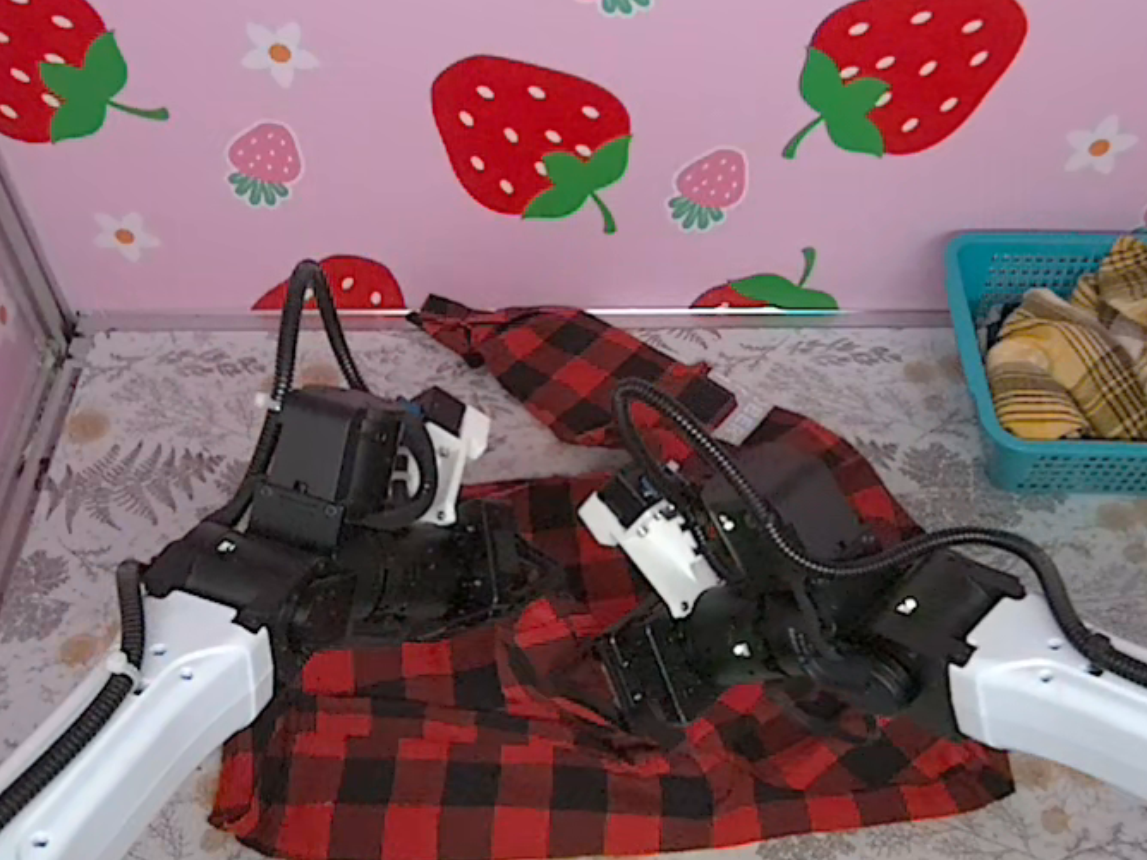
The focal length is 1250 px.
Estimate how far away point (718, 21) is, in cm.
102.7
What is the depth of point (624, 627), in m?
0.722
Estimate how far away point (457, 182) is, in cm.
115.6
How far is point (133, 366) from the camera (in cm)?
120.2
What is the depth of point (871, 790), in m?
0.918
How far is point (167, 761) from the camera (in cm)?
52.3
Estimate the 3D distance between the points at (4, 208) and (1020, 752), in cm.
98.0
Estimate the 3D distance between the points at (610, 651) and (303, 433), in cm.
21.5
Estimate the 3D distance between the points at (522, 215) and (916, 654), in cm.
70.4
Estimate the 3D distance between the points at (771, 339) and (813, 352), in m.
0.042
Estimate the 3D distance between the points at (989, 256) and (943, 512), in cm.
26.5
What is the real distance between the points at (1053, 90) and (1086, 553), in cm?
40.1
